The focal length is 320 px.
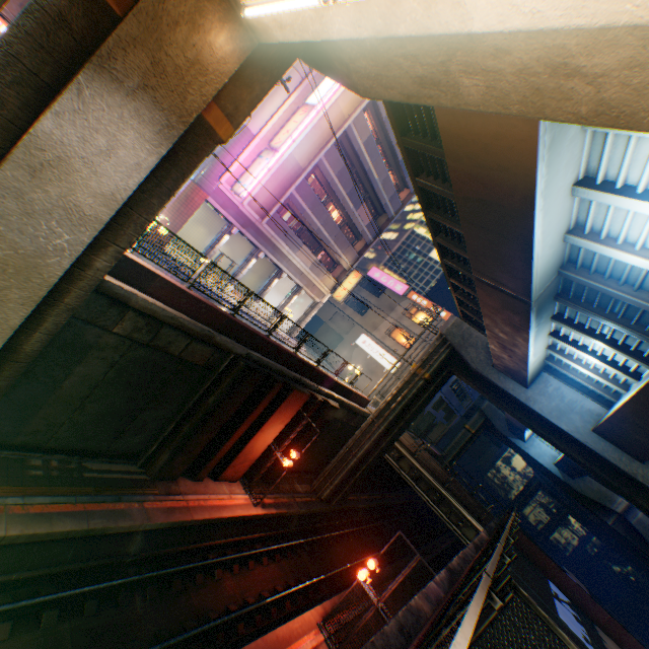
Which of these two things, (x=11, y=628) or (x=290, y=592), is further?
(x=290, y=592)

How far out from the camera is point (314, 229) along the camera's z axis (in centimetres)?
2586

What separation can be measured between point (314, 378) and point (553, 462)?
3406 centimetres

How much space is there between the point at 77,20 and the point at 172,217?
15568mm

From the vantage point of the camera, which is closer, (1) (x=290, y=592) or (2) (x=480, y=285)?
(2) (x=480, y=285)

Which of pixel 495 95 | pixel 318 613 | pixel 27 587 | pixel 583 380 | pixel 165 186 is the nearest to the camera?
pixel 495 95

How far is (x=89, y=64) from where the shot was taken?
4926 mm

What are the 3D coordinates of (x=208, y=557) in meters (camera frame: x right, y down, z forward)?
(-4.80, 9.62, 13.41)

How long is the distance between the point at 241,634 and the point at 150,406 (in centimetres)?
888

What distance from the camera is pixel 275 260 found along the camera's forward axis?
25328mm

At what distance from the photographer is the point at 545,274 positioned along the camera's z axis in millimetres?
9414

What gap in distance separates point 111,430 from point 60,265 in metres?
8.08

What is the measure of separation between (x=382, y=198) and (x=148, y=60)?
25514mm

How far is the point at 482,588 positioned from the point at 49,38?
28.6 ft

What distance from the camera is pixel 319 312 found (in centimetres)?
4362

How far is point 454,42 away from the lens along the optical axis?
4.11 meters

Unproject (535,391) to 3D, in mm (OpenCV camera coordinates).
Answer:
(11718, 3737, 17984)

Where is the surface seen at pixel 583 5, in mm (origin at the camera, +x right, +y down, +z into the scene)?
(1995, -2455, 2498)

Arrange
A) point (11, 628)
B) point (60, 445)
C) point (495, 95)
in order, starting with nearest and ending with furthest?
point (495, 95) < point (11, 628) < point (60, 445)

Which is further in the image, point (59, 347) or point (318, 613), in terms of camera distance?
point (318, 613)

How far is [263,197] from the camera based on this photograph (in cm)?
2202

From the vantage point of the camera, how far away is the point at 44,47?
4.83 meters

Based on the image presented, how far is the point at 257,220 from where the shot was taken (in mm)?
22531
